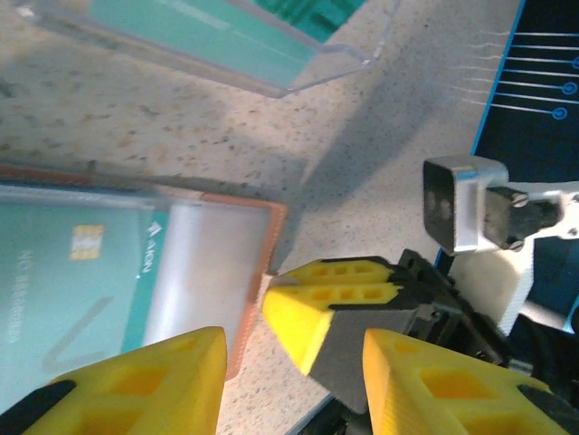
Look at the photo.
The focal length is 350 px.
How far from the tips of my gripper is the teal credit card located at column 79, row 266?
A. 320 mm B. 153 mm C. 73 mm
C.
